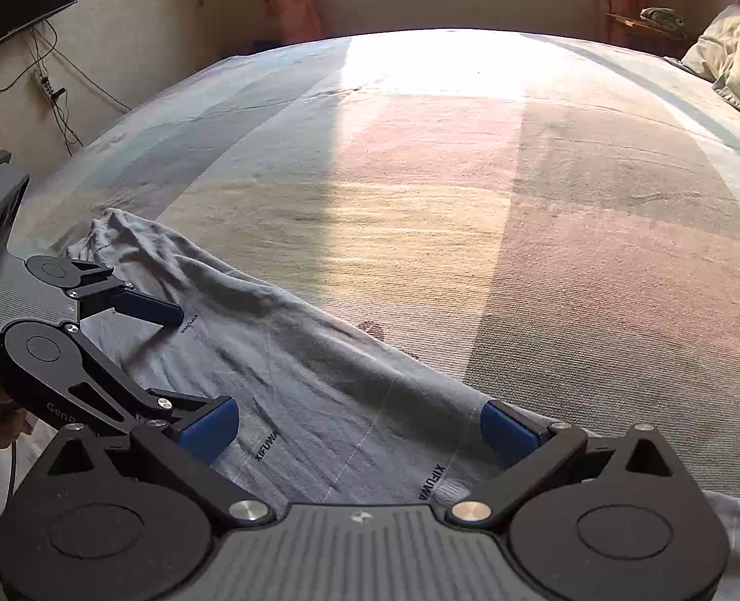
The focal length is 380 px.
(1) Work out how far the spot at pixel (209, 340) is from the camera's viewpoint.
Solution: Approximately 22.9 cm.
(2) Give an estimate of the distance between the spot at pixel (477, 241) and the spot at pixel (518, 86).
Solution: approx 37.3 cm
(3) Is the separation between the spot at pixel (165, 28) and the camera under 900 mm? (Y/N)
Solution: N
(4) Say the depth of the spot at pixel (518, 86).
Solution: 45.4 cm or so.
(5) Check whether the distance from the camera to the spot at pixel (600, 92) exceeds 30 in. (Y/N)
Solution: N
